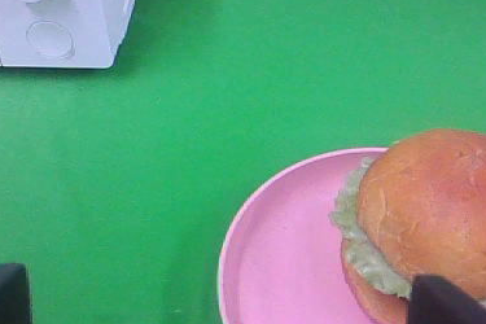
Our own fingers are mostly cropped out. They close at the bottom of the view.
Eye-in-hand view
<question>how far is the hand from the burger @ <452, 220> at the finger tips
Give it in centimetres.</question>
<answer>roughly 23.6 cm</answer>
